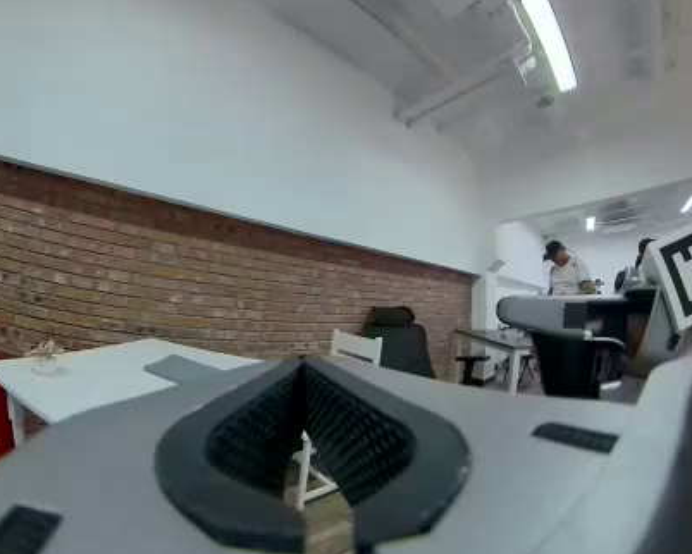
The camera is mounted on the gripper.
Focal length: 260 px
**How far is pixel (276,265) from me, looking through this camera in m? Digits only.**
1.52

**Estimate the camera's range to pixel (389,324). Give it in m. Digits only.**
1.95

**Find the distance between pixel (417,243) and the camera. Give it in m. Digits only.**
2.29

**Quick check: how far is pixel (405,236) from pixel (238,267) in m? Digits only.**
1.39

